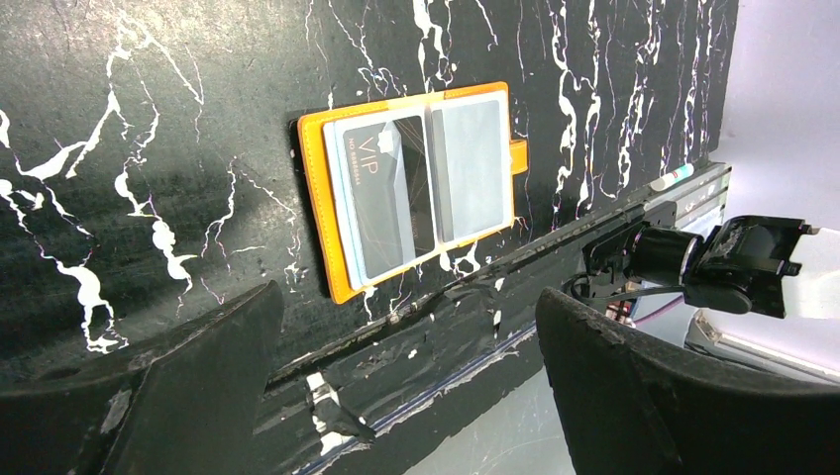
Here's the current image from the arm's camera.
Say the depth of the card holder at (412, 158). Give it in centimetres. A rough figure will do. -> It's roughly 25 centimetres from the lens.
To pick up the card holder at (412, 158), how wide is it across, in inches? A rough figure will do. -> The card holder at (412, 158): about 4 inches.
